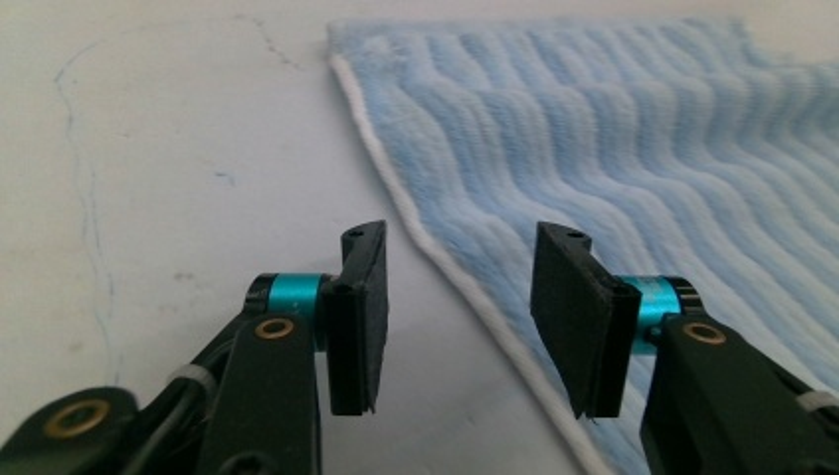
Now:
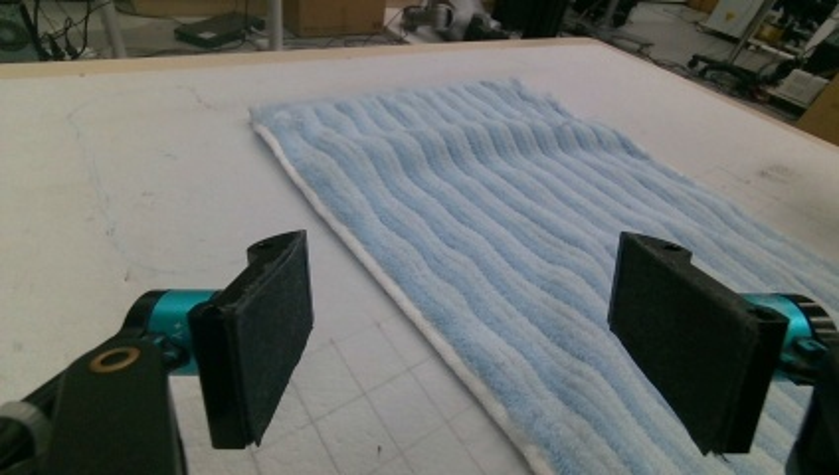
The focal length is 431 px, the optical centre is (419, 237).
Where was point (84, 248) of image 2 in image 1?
hidden
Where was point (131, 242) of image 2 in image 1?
hidden
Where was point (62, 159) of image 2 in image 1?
[38, 178]
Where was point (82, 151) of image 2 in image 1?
[74, 160]
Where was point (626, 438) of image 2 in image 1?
out of view
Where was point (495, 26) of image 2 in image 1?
out of view
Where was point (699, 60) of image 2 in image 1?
out of view
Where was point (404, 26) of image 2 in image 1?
out of view
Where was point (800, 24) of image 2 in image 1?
out of view
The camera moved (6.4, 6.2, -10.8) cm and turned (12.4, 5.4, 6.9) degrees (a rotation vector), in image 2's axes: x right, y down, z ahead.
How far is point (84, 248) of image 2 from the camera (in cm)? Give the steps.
In image 1: hidden, so can't triangulate
Estimated depth ≈ 17.7 cm
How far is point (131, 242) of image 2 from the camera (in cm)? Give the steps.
In image 1: hidden, so can't triangulate
Estimated depth ≈ 18.4 cm
